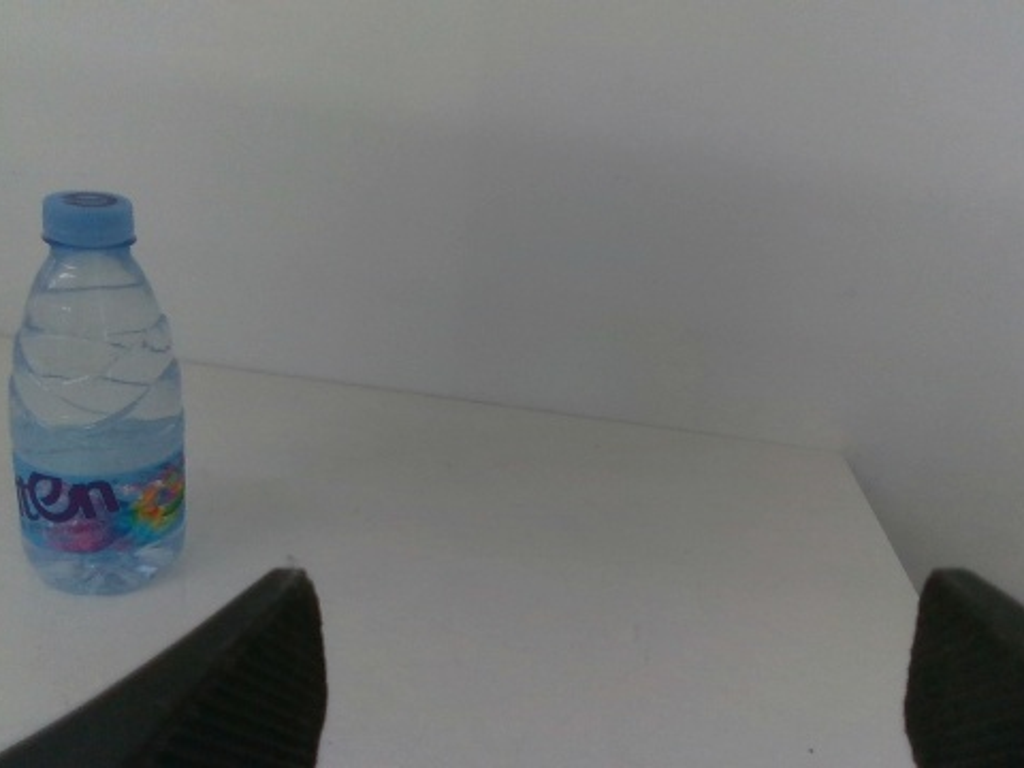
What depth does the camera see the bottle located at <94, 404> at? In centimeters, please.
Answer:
38.0 cm
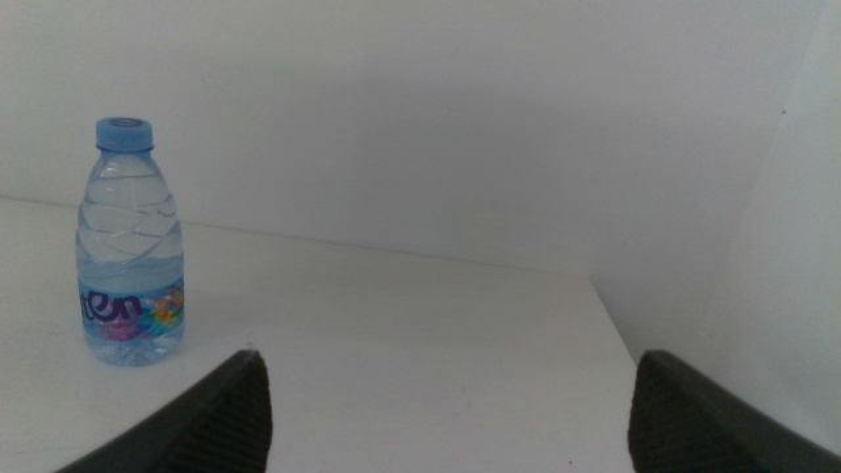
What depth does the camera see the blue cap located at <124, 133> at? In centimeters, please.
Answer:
36.5 cm
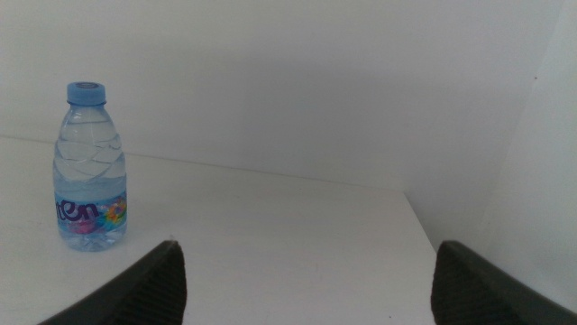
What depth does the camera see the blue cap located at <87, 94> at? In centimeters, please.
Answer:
36.7 cm
